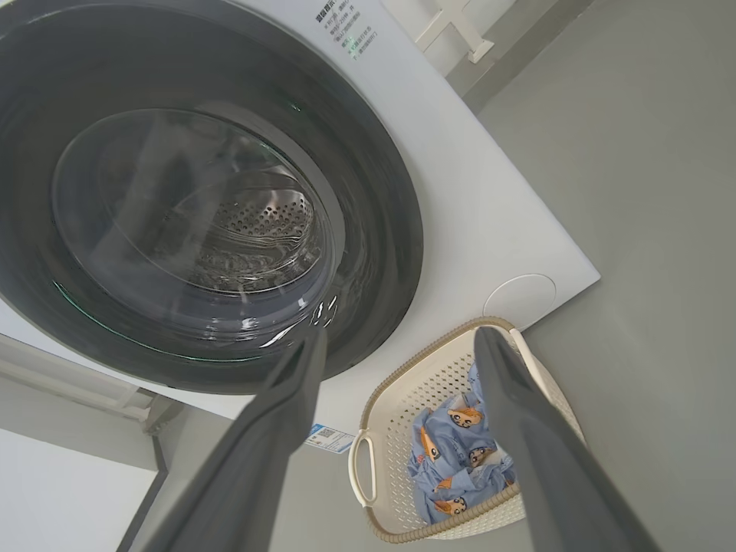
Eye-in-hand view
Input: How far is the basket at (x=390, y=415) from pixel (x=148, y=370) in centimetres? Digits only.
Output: 33.6
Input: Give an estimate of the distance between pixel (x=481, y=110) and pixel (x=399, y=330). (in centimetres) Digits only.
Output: 76.2
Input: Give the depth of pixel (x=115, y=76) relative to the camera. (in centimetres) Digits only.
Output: 30.8
